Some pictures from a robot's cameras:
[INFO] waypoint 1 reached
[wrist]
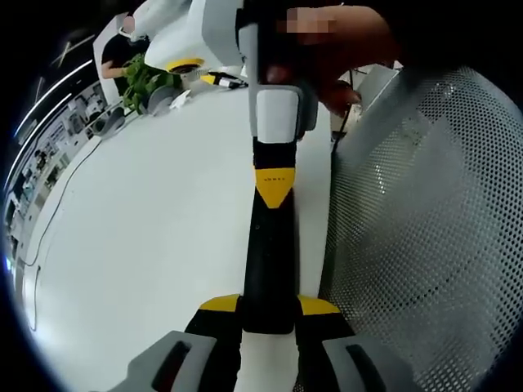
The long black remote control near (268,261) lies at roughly 5 inches from the camera.
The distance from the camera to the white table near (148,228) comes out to 6 inches.
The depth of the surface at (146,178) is 9 inches.
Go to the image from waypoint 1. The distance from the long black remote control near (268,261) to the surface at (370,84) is 45 inches.
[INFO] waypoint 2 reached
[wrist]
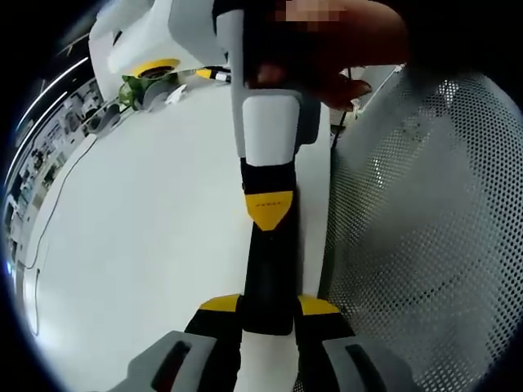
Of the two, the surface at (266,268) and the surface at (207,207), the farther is the surface at (207,207).
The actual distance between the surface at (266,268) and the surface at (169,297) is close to 4 inches.
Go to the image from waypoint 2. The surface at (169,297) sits 5 inches from the camera.
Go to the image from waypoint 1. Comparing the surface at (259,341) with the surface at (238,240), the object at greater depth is the surface at (238,240).
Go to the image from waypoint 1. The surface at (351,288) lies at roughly 5 inches from the camera.
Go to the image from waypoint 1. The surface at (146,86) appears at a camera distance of 14 inches.
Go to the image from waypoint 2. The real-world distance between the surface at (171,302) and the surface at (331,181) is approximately 8 inches.
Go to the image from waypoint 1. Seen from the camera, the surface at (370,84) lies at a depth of 27 inches.
